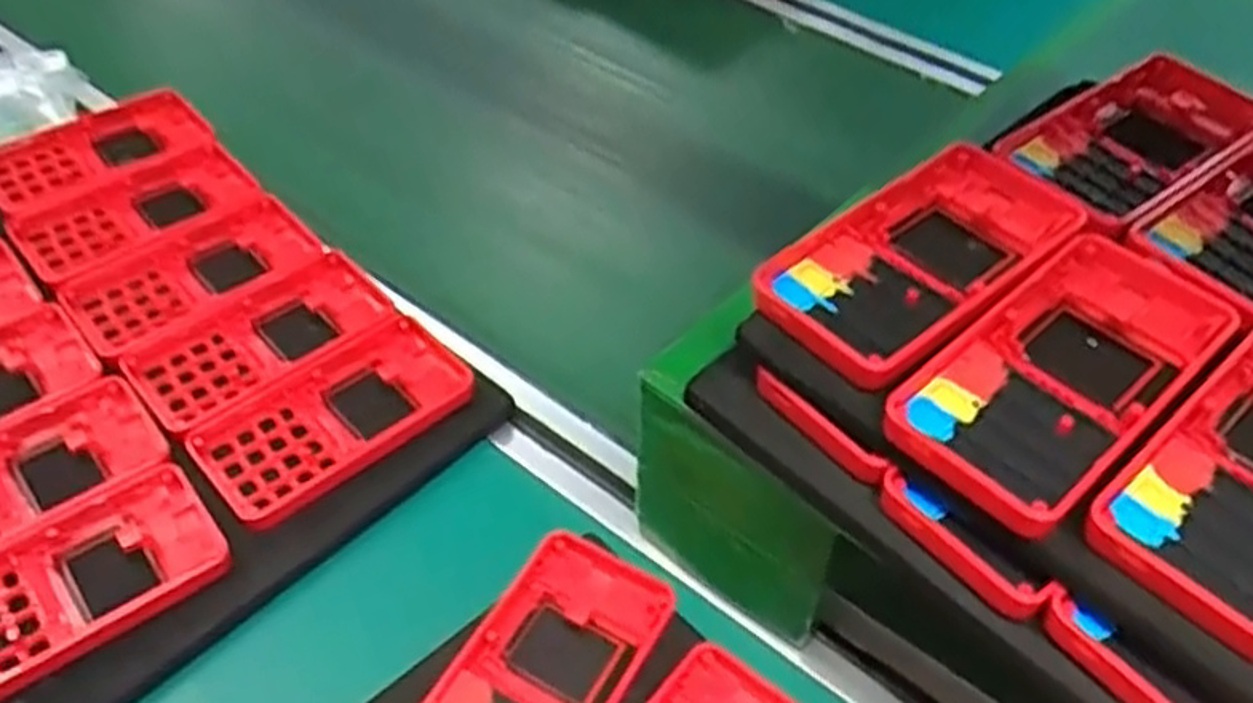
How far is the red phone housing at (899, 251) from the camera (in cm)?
39.3
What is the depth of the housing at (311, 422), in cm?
49.8
